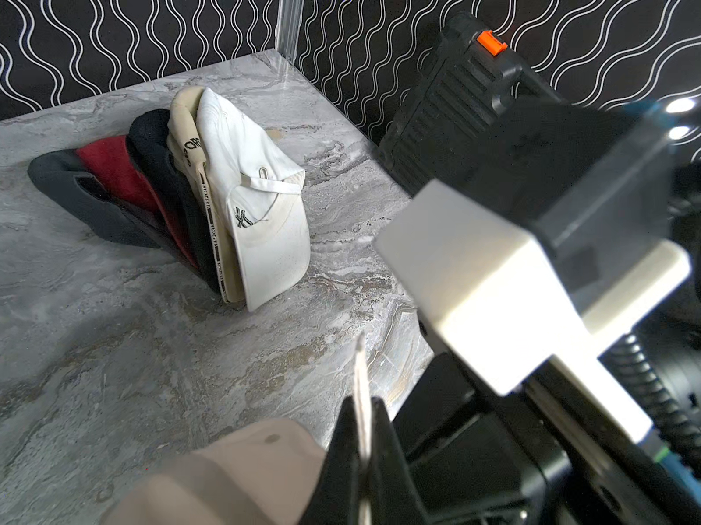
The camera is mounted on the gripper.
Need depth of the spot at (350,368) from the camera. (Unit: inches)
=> 16.9
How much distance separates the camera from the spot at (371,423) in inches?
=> 3.2
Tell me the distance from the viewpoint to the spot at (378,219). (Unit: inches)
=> 22.2
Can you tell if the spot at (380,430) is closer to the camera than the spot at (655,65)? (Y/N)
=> Y
